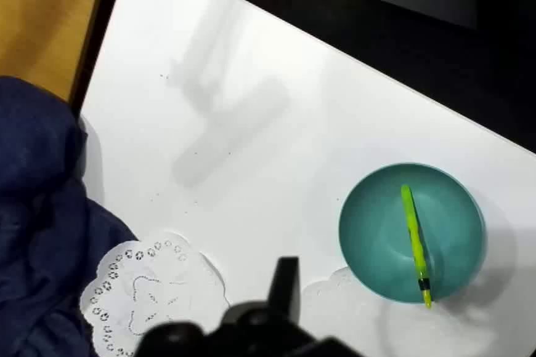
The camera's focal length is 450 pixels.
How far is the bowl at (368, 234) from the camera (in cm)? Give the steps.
Physical size ≈ 17.6 cm
Opposite edges: (377, 170), (446, 297)
Size in pixels = sqrt((446 - 377)^2 + (297 - 170)^2) = 145 px
Distance from the camera = focal length * physical size / size in pixels = 450 * 17.6 / 145 = 54.6 cm
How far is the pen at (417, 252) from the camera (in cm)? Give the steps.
Physical size ≈ 15.7 cm
Opposite edges: (405, 185), (428, 307)
Size in pixels = sqrt((428 - 405)^2 + (307 - 185)^2) = 124 px
Distance from the camera = focal length * physical size / size in pixels = 450 * 15.7 / 124 = 57.0 cm
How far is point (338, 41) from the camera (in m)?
1.374
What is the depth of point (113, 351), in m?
0.728
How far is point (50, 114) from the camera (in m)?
0.634
